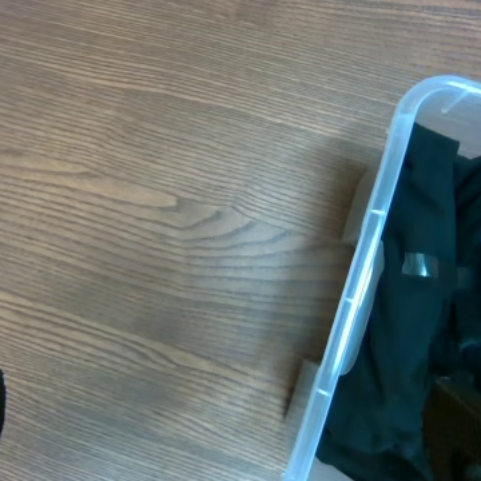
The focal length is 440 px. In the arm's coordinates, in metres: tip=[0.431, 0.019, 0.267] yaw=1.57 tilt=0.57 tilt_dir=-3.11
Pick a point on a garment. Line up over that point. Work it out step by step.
Garment: at (457, 193)
Where the gripper would land: (216, 320)
Gap right in the picture ≈ 0.159 m
Gap up in the picture ≈ 0.090 m
Picture right, in the arm's axes = (cos(yaw), sin(yaw)) = (cos(1.57), sin(1.57)) = (0.001, 1.000)
Picture up, in the arm's axes = (-sin(yaw), cos(yaw)) = (-1.000, 0.001)
Move = gap right × picture right + gap up × picture up = 0.159 × (0.001, 1.000) + 0.090 × (-1.000, 0.001) = (-0.090, 0.159) m
Goal = tip + move = (0.431, 0.019) + (-0.090, 0.159) = (0.341, 0.178) m
Length of the move = √((-0.090)² + 0.159²) = 0.183 m
Lined up to begin with (within 0.02 m)? 0.183 ≥ 0.02, so no
